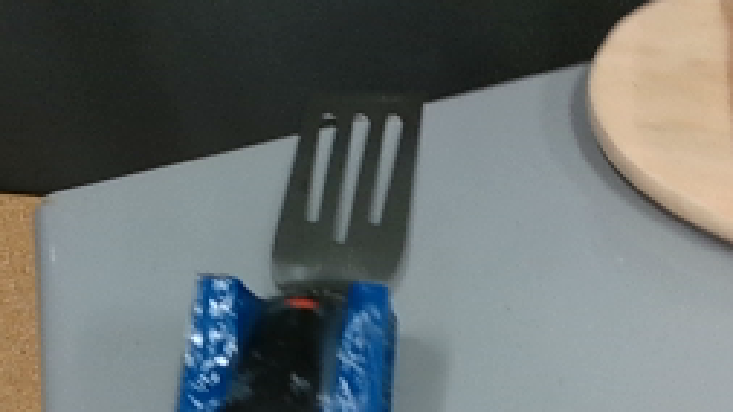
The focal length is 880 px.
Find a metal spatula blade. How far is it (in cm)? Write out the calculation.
Pixel: (314, 259)
Edge pixels: (287, 185), (411, 200)
Size in pixels = √((411 - 287)² + (200 - 185)²) = 125 px
Real size ≈ 4.2 cm
Depth = focal length × real size / size in pixels = 880 × 4.2 / 125 = 29.6 cm
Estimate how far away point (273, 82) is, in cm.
52.2
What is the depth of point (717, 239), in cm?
26.7
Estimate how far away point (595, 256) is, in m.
0.27
